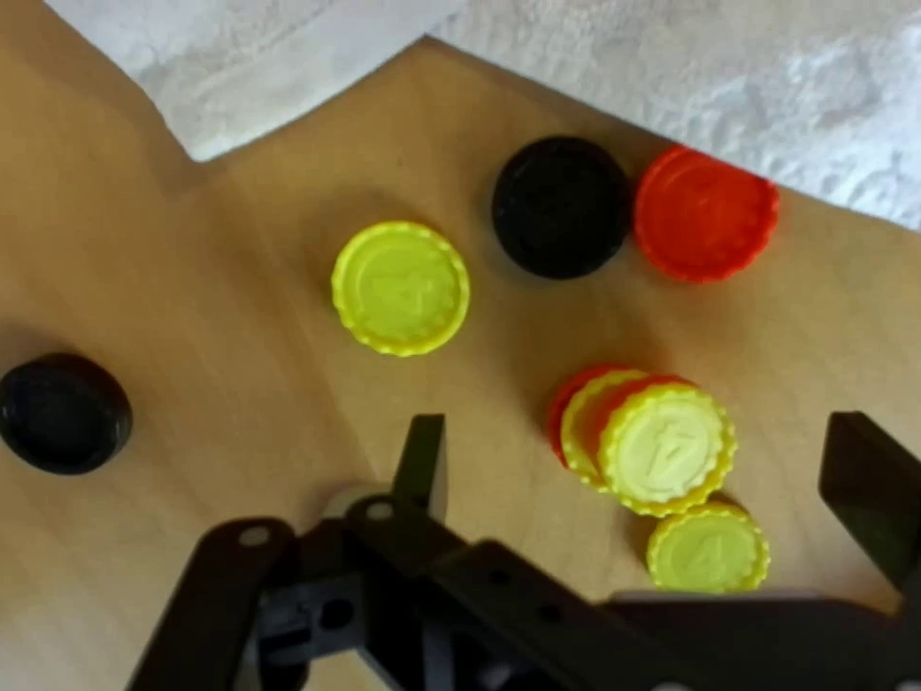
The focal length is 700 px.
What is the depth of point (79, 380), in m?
0.173
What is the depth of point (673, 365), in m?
0.174
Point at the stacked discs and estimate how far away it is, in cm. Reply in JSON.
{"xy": [668, 450], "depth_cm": 15.9}
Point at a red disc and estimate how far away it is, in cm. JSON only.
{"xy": [705, 214], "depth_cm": 15.7}
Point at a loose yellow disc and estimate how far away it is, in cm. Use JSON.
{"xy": [708, 552], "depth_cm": 18.6}
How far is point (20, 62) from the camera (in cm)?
15.5
